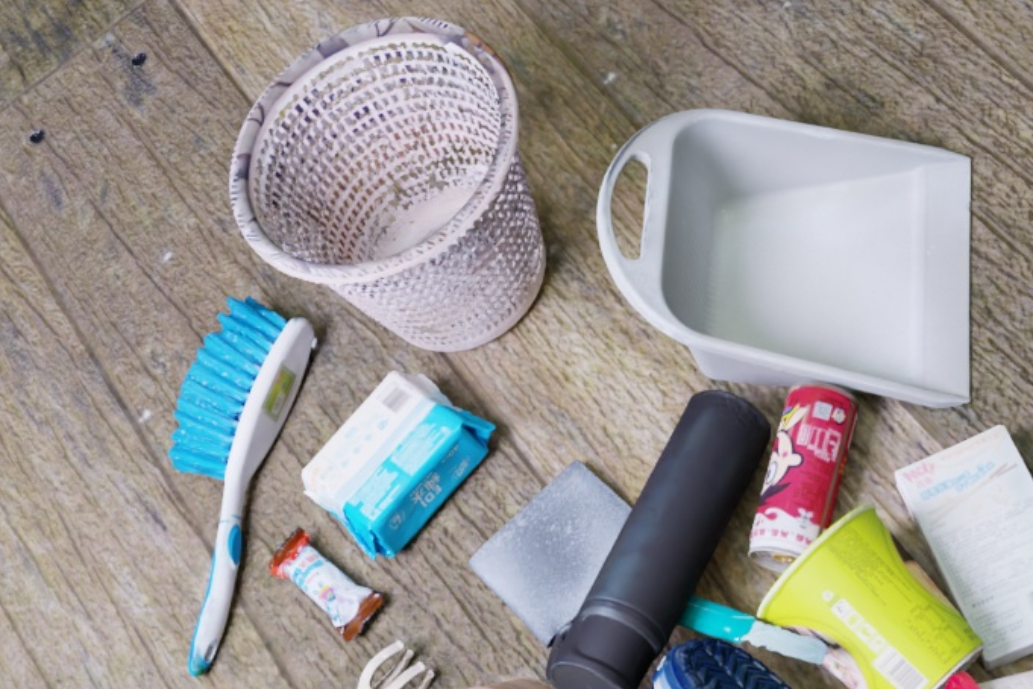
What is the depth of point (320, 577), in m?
1.078
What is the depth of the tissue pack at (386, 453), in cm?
109.1
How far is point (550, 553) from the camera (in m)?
1.046
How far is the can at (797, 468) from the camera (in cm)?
100.8
